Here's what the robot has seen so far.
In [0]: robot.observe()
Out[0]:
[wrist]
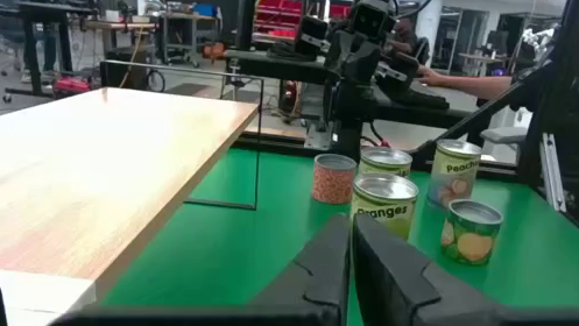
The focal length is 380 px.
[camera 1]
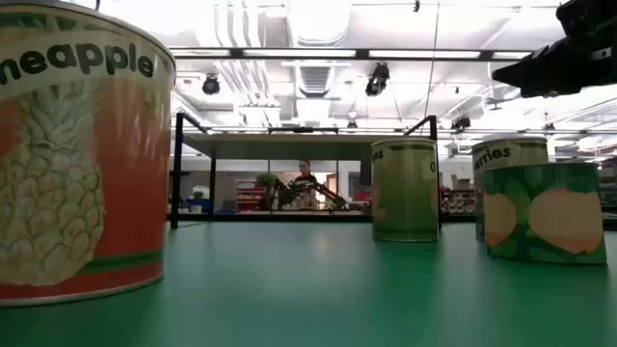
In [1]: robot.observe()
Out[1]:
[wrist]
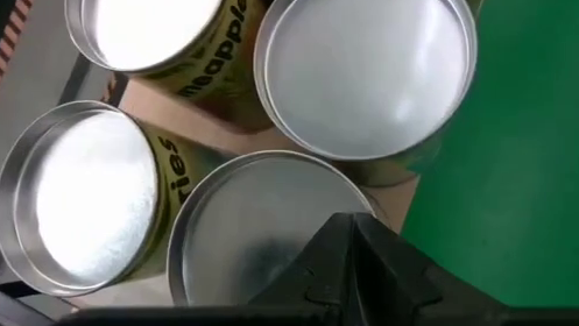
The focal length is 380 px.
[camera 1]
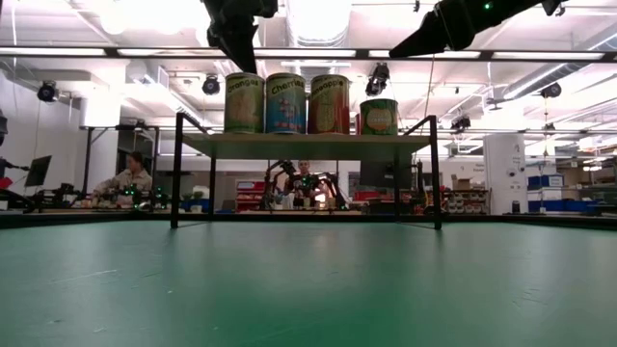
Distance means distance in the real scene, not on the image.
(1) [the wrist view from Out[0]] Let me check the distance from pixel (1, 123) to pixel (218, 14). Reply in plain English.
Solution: Around 190.2 inches.
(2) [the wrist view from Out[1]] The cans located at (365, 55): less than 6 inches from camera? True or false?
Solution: true
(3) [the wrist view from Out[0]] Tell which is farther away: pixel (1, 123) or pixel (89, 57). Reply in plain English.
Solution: Pixel (89, 57), I'd say.
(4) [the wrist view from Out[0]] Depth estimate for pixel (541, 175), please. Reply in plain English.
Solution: Looks like 26.9 inches.
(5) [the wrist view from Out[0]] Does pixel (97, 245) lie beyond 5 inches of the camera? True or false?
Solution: true
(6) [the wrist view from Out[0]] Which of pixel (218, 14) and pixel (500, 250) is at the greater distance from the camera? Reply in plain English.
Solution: Farther: pixel (218, 14)
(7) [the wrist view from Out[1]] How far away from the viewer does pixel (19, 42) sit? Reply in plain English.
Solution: 64.2 inches, roughly.
